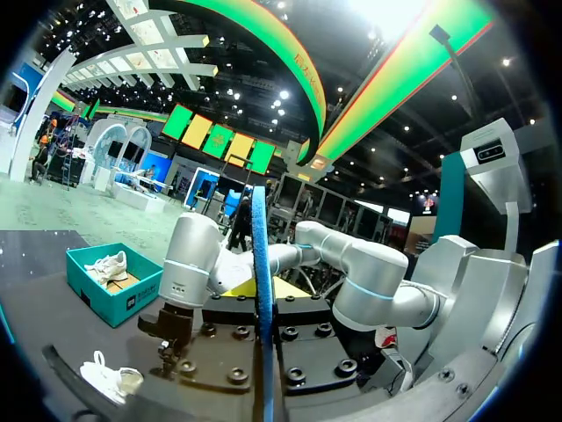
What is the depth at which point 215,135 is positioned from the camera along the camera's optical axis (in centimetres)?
663.6

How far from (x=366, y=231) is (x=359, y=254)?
239.3 centimetres

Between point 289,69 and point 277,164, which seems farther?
point 277,164

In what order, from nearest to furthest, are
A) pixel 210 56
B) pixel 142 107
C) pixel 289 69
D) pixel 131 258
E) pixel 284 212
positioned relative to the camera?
1. pixel 131 258
2. pixel 284 212
3. pixel 289 69
4. pixel 210 56
5. pixel 142 107

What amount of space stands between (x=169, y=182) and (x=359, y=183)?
769.6cm

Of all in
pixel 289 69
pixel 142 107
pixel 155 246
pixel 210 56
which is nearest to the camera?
pixel 155 246

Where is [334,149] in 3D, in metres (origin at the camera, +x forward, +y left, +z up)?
(5.919, -2.039, 2.068)

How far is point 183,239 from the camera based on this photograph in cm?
32.6

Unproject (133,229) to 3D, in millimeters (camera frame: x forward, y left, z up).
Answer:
(3200, 3069, -407)

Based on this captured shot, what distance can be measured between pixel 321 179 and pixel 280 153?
6.336 ft

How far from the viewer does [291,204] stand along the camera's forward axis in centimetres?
237.8

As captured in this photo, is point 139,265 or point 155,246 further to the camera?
point 155,246

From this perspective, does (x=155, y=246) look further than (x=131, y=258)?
Yes

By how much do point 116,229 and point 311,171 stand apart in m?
6.423

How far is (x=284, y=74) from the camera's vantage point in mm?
3686

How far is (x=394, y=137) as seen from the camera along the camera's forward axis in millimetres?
4740

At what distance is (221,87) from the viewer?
5.289 m

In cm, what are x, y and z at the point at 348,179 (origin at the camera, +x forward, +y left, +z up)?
(703.5, -296.7, 123.1)

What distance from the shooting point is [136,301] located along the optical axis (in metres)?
0.469

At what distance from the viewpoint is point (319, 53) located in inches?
125.60

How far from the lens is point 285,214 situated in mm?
2347

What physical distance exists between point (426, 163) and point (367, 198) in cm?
288.6

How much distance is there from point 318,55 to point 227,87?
3341mm
